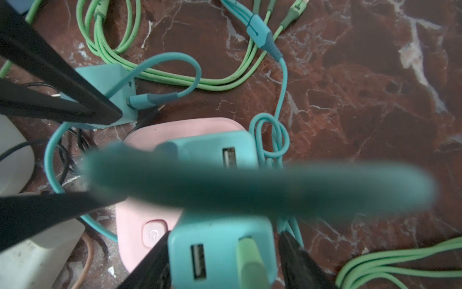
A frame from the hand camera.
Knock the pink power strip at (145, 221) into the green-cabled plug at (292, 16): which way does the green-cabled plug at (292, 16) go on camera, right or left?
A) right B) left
A
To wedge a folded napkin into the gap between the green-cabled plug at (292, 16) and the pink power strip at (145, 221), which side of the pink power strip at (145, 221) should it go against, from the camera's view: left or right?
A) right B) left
A
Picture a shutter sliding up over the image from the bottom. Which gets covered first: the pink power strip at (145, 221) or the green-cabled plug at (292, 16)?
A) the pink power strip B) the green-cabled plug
A
